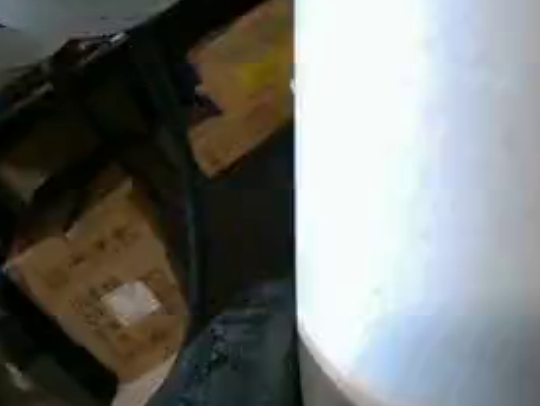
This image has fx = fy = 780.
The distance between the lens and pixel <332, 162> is 8 cm.
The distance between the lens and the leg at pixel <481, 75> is 7 cm.
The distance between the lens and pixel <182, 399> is 8 cm.
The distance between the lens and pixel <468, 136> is 7 cm.
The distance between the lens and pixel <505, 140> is 7 cm.
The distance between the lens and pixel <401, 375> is 8 cm.
